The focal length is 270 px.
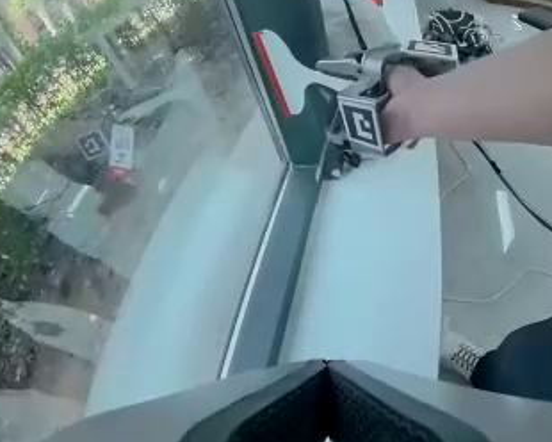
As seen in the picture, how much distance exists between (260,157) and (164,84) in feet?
1.03

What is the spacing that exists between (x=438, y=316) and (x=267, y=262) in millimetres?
351

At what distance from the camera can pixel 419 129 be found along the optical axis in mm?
229

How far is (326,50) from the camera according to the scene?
1.471 feet

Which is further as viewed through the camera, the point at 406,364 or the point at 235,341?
the point at 235,341

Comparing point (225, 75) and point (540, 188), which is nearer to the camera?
point (225, 75)

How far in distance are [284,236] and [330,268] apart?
0.12m

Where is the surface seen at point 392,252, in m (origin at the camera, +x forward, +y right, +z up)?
(0.522, 0.241, -0.065)

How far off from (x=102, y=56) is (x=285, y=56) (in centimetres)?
24.2

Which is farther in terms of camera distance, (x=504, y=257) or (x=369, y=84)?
(x=504, y=257)

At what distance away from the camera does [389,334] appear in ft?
1.44

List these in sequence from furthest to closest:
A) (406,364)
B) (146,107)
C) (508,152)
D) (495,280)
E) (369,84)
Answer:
1. (508,152)
2. (495,280)
3. (406,364)
4. (146,107)
5. (369,84)

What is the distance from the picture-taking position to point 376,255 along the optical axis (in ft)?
1.73

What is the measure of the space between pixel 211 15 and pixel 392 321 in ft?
2.02

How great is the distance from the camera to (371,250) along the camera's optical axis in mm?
538

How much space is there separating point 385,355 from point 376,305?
96 millimetres

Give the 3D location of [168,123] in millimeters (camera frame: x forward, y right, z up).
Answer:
(374, -157, 139)

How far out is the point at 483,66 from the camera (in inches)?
6.47

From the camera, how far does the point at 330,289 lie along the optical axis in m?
0.52

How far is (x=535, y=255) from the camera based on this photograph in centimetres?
71.9

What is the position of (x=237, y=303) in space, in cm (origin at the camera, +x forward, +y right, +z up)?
(51.6, -7.7, -16.1)

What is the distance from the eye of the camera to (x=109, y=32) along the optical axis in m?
0.26

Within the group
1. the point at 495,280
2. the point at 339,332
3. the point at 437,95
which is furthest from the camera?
the point at 495,280
